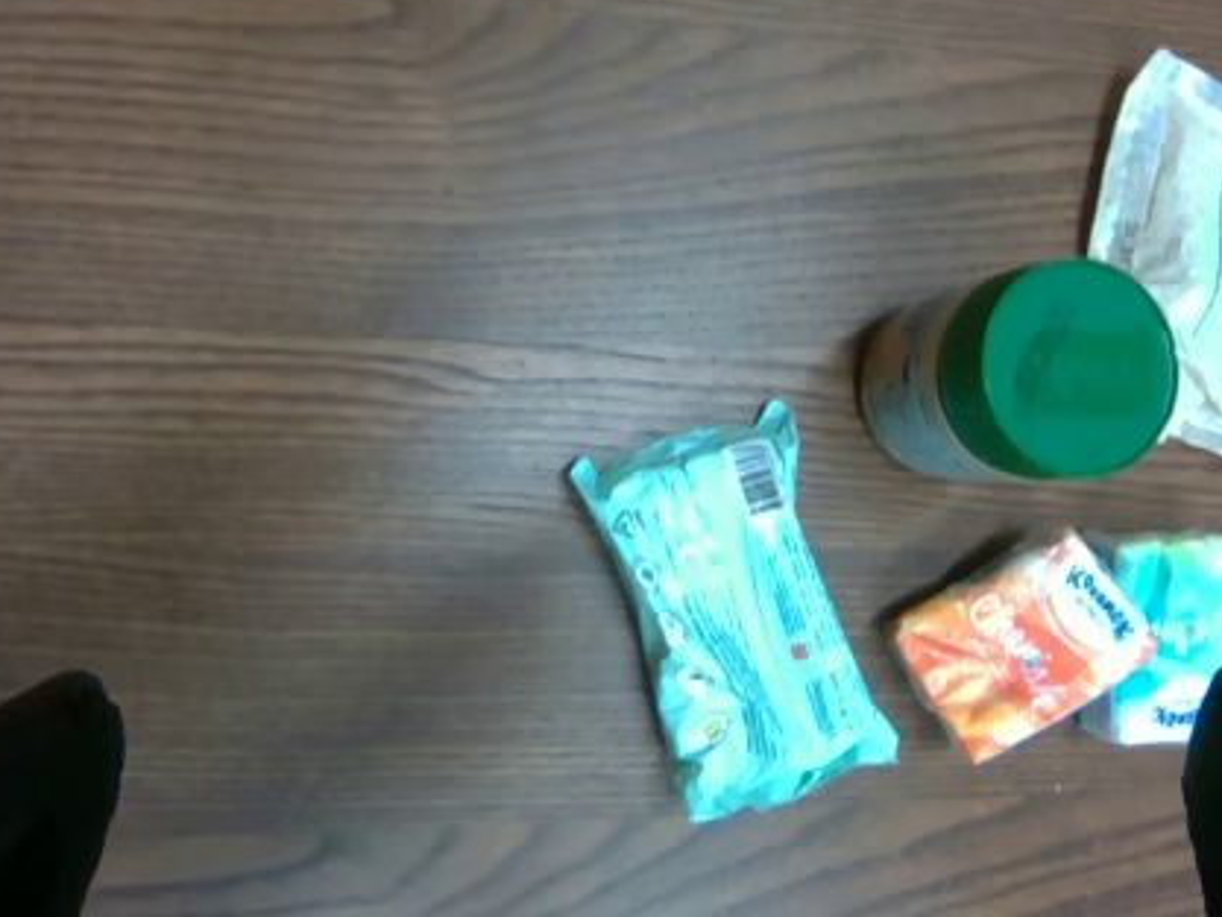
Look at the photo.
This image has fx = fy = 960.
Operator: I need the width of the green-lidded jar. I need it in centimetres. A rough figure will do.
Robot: 6 centimeters
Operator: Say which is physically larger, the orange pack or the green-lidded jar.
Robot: the green-lidded jar
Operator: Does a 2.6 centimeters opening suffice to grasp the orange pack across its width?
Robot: no
